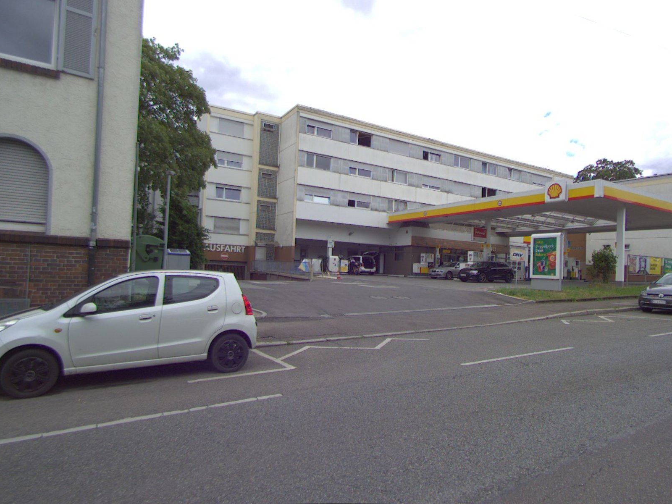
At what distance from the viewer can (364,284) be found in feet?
57.0

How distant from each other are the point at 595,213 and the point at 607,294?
1396 cm

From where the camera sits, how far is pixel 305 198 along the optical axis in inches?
1333

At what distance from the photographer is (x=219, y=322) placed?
19.4 feet

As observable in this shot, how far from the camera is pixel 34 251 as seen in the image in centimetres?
811

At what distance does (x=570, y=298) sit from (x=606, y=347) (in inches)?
409

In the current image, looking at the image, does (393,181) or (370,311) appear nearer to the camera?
(370,311)

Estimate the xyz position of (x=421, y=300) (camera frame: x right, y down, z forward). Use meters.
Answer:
(2.94, 1.62, 14.16)

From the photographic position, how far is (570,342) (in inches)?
314

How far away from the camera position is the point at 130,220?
9.47 m

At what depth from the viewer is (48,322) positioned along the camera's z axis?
16.4ft

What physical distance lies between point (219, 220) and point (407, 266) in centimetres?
1677

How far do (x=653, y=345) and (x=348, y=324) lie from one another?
606cm

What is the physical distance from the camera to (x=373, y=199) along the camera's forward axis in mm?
37294

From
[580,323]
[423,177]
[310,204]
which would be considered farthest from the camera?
[423,177]

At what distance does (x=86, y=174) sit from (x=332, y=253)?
1097 inches

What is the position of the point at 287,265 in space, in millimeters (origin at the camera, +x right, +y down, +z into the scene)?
(-3287, 895, 28120)

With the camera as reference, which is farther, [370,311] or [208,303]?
[370,311]

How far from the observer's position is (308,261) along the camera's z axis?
30.2m

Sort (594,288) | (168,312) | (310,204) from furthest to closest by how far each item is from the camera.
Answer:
(310,204)
(594,288)
(168,312)

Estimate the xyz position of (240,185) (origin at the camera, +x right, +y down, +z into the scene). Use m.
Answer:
(-8.26, -5.56, 35.78)

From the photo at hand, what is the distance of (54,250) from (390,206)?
106ft

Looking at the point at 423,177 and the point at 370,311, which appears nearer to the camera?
the point at 370,311
